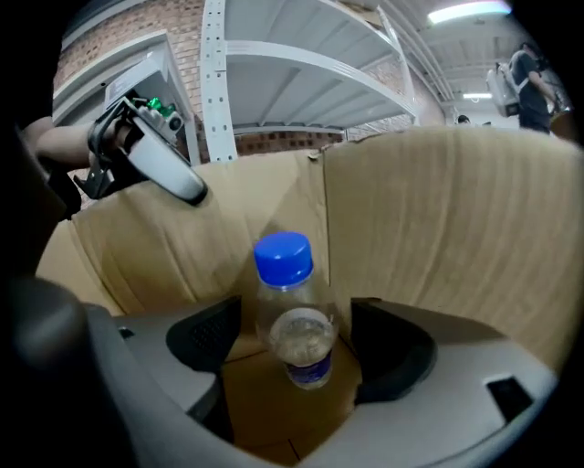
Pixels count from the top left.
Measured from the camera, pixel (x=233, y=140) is 22 cm away.
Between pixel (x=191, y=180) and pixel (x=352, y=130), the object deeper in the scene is pixel (x=352, y=130).
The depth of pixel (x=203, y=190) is 10 cm.
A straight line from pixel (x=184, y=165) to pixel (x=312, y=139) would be 112 cm long.
